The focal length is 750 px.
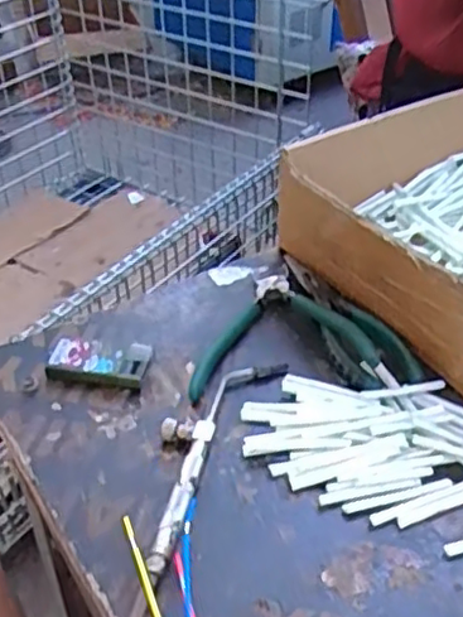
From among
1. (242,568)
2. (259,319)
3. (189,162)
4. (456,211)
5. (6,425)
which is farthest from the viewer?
(189,162)

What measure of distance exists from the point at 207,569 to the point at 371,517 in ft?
0.315

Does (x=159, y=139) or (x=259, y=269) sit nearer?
(x=259, y=269)

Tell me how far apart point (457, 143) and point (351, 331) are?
26.0 cm

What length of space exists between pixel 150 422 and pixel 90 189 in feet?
3.830

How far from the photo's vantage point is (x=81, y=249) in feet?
4.644

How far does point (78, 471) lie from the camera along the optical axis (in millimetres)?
453

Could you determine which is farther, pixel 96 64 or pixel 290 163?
pixel 96 64

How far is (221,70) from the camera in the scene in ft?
4.319

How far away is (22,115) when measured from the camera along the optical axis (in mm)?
1551

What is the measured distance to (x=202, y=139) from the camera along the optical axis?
1463 mm

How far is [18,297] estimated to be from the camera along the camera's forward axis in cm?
131.7

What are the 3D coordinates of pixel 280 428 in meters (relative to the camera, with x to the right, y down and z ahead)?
(0.031, 0.075, 0.470)

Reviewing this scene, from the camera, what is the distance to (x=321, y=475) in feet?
1.451

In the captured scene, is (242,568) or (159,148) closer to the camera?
(242,568)

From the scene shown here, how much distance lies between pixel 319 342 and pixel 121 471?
0.551ft

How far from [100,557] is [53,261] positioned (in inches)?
40.53

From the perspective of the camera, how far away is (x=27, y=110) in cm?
155.3

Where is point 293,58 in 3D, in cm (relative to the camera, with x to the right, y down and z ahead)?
(10.5, -42.3, 126.5)

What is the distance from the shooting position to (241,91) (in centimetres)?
130.9

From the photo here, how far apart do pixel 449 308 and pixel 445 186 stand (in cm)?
23.0

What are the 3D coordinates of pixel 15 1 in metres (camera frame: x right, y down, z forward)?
(-0.390, -0.555, 1.366)

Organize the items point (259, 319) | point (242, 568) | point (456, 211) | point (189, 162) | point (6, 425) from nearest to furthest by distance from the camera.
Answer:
point (242, 568)
point (6, 425)
point (259, 319)
point (456, 211)
point (189, 162)
